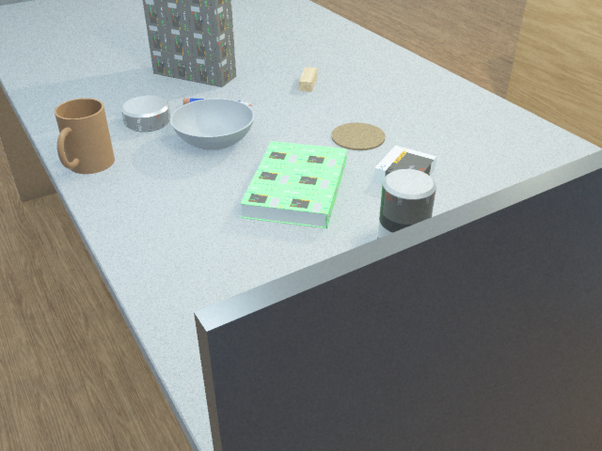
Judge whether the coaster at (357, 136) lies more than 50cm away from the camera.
Yes

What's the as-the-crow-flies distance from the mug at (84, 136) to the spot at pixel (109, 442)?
Roughly 68.9cm

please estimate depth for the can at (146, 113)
Roughly 111.4cm

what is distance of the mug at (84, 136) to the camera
Roughly 97.9cm

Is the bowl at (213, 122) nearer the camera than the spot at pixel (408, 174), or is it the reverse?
The spot at pixel (408, 174)

